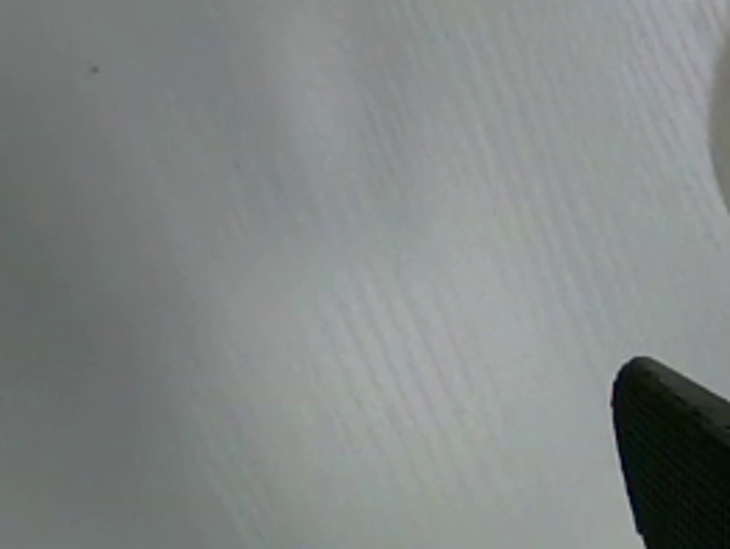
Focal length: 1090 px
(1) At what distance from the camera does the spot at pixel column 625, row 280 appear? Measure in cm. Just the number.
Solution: 28.8
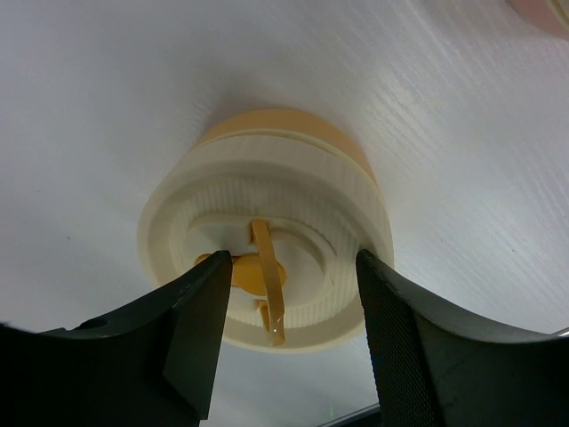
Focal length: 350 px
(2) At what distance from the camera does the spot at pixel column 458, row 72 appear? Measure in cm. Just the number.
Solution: 15.9
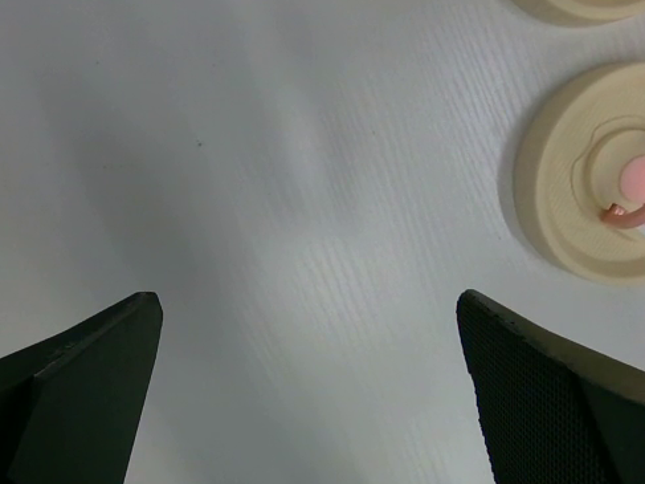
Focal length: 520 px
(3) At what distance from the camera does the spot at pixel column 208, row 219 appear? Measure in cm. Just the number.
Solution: 25.7
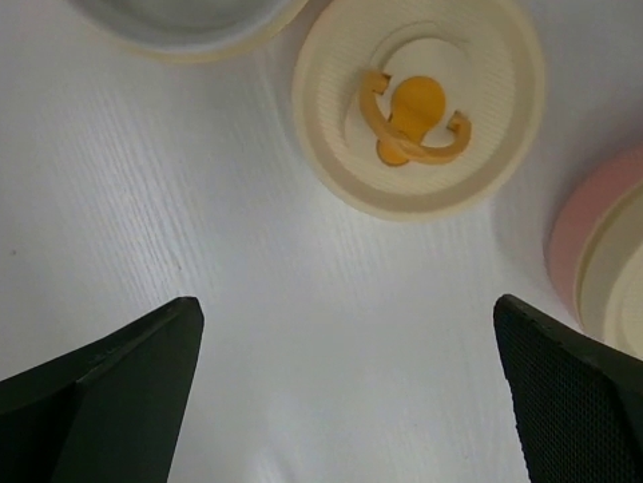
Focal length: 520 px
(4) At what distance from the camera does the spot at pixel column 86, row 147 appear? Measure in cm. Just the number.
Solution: 25.8
